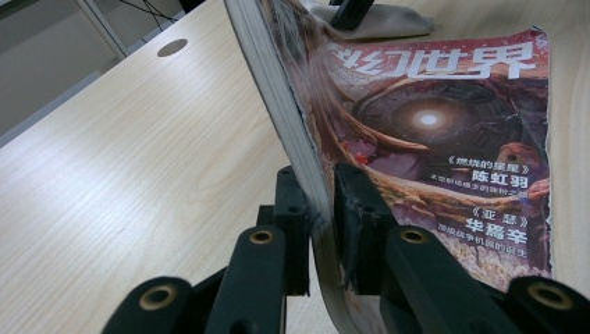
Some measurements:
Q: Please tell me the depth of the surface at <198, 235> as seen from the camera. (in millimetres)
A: 203 mm.
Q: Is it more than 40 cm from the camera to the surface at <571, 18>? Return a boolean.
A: False
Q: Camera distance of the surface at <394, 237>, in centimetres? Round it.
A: 7 cm.
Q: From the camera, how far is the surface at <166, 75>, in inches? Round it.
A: 15 in.
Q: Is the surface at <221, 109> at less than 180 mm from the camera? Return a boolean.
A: False
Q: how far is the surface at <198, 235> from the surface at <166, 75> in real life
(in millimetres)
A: 271 mm.
